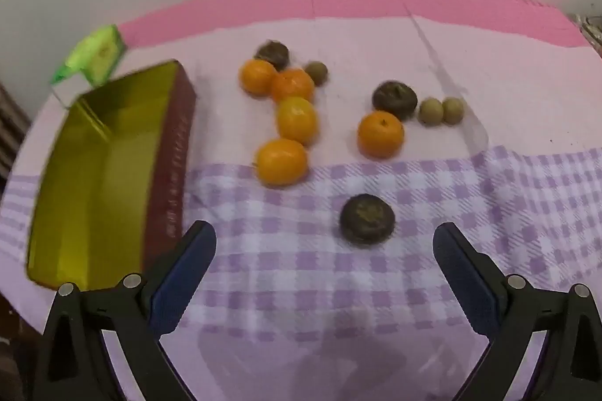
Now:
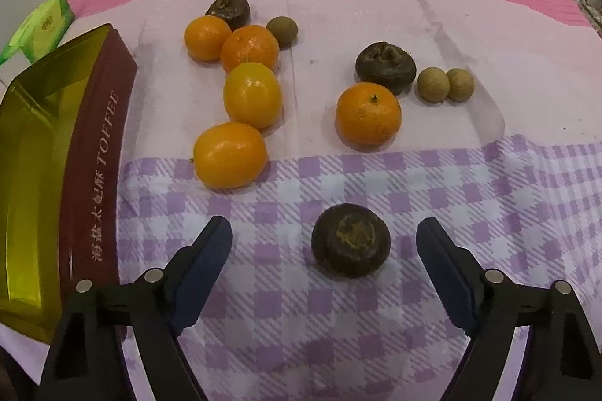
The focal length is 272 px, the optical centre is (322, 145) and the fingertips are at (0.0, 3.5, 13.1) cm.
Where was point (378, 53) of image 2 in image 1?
[388, 89]
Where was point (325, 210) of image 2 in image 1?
[348, 200]
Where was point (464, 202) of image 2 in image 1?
[454, 198]
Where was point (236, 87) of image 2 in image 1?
[285, 114]
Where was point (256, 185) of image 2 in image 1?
[299, 184]
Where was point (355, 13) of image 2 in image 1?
[372, 56]
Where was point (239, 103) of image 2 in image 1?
[288, 126]
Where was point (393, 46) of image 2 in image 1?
[399, 84]
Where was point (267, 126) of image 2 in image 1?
[308, 142]
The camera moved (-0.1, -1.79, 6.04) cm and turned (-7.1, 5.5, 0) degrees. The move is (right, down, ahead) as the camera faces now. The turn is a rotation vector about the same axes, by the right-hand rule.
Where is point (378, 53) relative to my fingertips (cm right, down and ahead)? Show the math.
In image 1: (388, 89)
Lens distortion: small
Without the rotation = (388, 89) rotated by (7.1, -5.5, 0) degrees = (363, 54)
Parallax in x = 363 − 378 = -15 px
Pixels from centre = 363 − 322 = 41 px
Depth = (focal length × move right − pixels from centre × move ahead) ÷ parallax = (272 × (-0.1) − 41 × 6.04) ÷ (-15) = (-27.2 − 247.64) ÷ (-15) = -274.84 ÷ (-15) = 18.3 cm
Right of the camera ≈ 4.0 cm
Down from the camera ≈ -6.6 cm
From the fingertips = (right, down, depth) − fingertips = (4.0, -6.6, 18.3) − (0.0, 3.5, 13.1) = (4.0, -10.1, 5.2) cm
Would the fingertips close on that exact spot? no
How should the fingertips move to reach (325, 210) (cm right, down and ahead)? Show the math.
In image 1: (348, 200)
Lens distortion: small
Without the rotation = (348, 200) rotated by (7.1, -5.5, 0) degrees = (322, 165)
Parallax in y = 165 − 210 = -45 px
Pixels from centre = 165 − 145 = 20 px
Depth = (focal length × move down − pixels from centre × move ahead) ÷ parallax = (272 × (-1.79) − 20 × 6.04) ÷ (-45) = (-486.88 − 120.8) ÷ (-45) = -607.68 ÷ (-45) = 13.5 cm
Right of the camera = (x − centre x) × depth ÷ focal length = (325 − 322) × 13.5 ÷ 272 = 0.1 cm
Down from the camera = (y − centre y) × depth ÷ focal length = (210 − 145) × 13.5 ÷ 272 = 3.2 cm
From the fingertips = (right, down, depth) − fingertips = (0.1, 3.2, 13.5) − (0.0, 3.5, 13.1) = (0.1, -0.3, 0.4) cm
Would the fingertips close on that exact spot? yes
